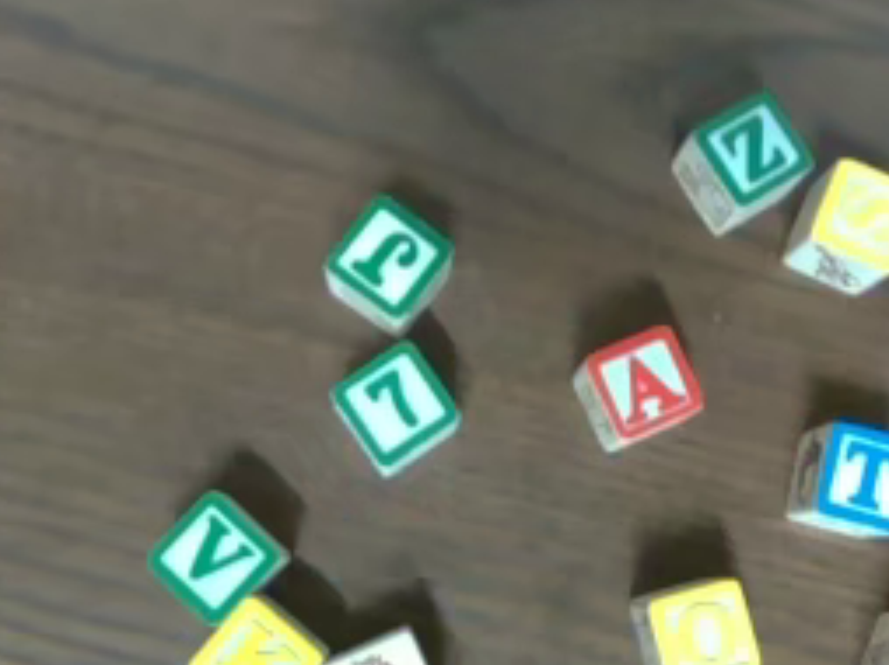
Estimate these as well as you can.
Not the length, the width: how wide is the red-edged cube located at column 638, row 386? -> Edge to edge, the red-edged cube located at column 638, row 386 spans 35 mm.
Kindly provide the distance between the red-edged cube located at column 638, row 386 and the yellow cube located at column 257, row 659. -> The direct distance between the red-edged cube located at column 638, row 386 and the yellow cube located at column 257, row 659 works out to 144 mm.
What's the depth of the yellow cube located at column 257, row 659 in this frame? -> From the lens, the yellow cube located at column 257, row 659 is about 341 mm away.
